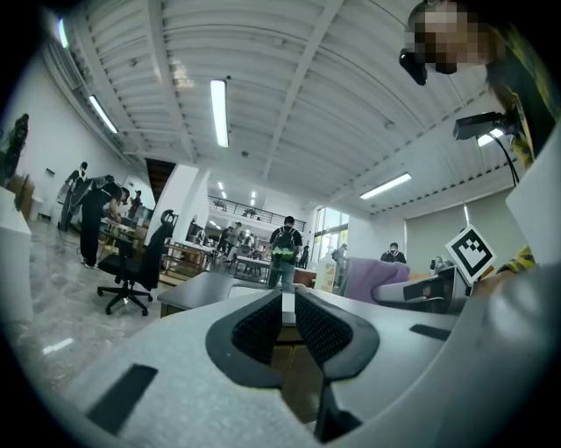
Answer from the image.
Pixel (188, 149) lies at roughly 2.4 m from the camera.
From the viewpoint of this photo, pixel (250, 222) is 4.1 m away.
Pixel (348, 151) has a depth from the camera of 2.1 m.
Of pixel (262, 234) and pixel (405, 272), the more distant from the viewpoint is pixel (262, 234).
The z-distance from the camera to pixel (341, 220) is 4.6 m.
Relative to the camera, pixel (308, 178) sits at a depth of 3.1 m.
